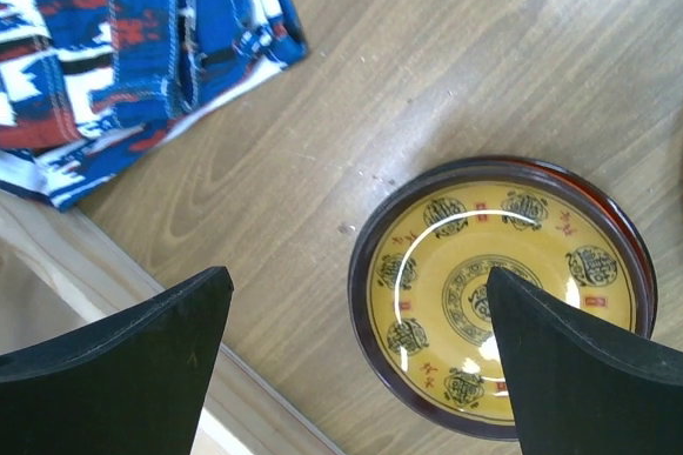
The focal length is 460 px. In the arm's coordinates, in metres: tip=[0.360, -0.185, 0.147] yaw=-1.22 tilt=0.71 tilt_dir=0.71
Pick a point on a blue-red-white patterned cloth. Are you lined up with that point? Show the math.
Blue-red-white patterned cloth: at (132, 32)
Spot straight below the gripper: (422, 215)
Gap right in the picture ≈ -0.171 m
Gap up in the picture ≈ 0.101 m
Picture right, in the arm's axes = (cos(yaw), sin(yaw)) = (cos(-1.22), sin(-1.22)) = (0.344, -0.939)
Picture up, in the arm's axes = (-sin(yaw), cos(yaw)) = (0.939, 0.344)
Move = gap right * picture right + gap up * picture up = -0.171 * (0.344, -0.939) + 0.101 * (0.939, 0.344) = (0.036, 0.195) m
Goal = tip + move = (0.360, -0.185) + (0.036, 0.195) = (0.396, 0.010) m
Distance to move = sqrt(0.036^2 + 0.195^2) = 0.198 m
Lined up (within 0.02 m)? 0.198 >= 0.02, so no
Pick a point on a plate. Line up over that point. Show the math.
Plate: at (527, 216)
Spot straight below the gripper: (422, 215)
Gap right in the picture ≈ 0.054 m
Gap up in the picture ≈ 0.002 m
Picture right, in the arm's axes = (cos(yaw), sin(yaw)) = (cos(-1.22), sin(-1.22)) = (0.344, -0.939)
Picture up, in the arm's axes = (-sin(yaw), cos(yaw)) = (0.939, 0.344)
Move = gap right * picture right + gap up * picture up = 0.054 * (0.344, -0.939) + 0.002 * (0.939, 0.344) = (0.020, -0.050) m
Goal = tip + move = (0.360, -0.185) + (0.020, -0.050) = (0.380, -0.235) m
Distance to move = sqrt(0.020^2 + (-0.050)^2) = 0.054 m
Already lined up (within 0.02 m)? 0.054 >= 0.02, so no
